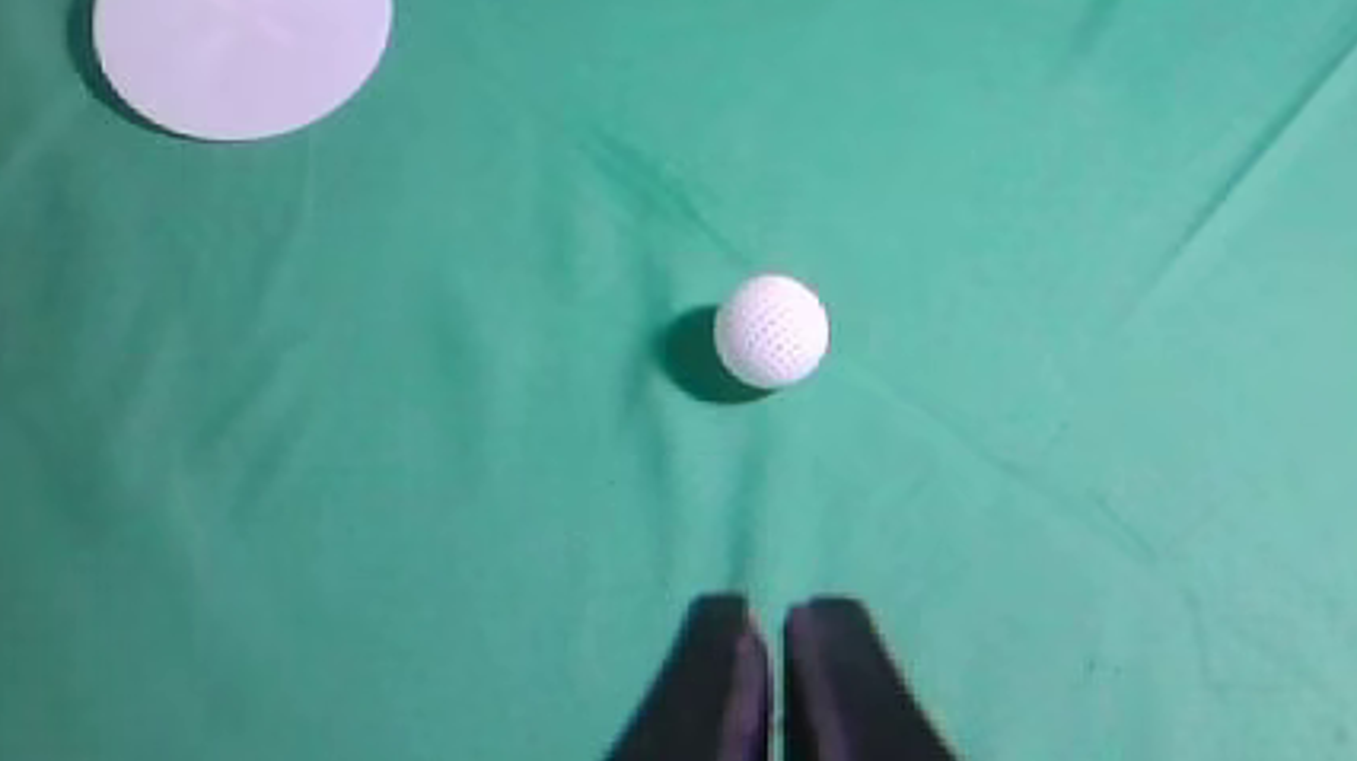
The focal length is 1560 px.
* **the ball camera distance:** 21.4 inches
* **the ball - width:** 1.6 inches
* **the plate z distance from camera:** 26.0 inches
